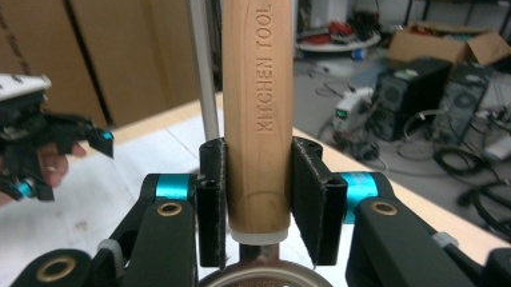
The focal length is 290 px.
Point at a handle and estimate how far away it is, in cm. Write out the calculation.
Position in the image: (256, 112)
Opposite edges: (224, 118), (292, 118)
Size in pixels = 292 − 224 = 68 px
True size ≈ 2.3 cm
Distance from the camera = focal length × true size / size in pixels = 290 × 2.3 / 68 = 9.8 cm
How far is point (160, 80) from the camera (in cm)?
197.0
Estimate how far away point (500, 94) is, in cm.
187.4
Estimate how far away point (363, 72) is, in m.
2.404
